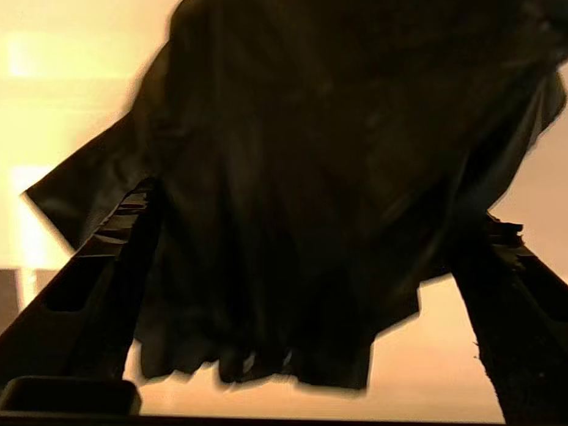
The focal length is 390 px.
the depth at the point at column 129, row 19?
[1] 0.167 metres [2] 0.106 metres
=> 1
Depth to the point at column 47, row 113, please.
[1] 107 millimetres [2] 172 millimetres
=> 2
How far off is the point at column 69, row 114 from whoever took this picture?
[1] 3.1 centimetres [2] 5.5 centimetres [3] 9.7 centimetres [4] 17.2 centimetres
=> 4
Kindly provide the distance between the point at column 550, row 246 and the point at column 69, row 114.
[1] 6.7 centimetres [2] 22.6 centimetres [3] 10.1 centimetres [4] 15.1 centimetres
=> 2
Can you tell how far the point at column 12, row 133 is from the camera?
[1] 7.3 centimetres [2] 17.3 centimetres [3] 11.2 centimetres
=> 2
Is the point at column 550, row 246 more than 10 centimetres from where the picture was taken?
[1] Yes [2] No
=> 1
